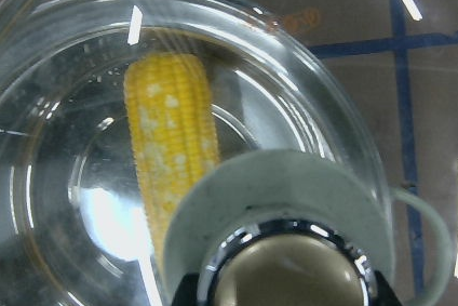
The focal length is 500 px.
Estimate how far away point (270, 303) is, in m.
0.13
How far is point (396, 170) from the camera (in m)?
0.38
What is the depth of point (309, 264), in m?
0.13
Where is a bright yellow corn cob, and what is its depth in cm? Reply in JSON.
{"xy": [167, 93], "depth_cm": 27.9}
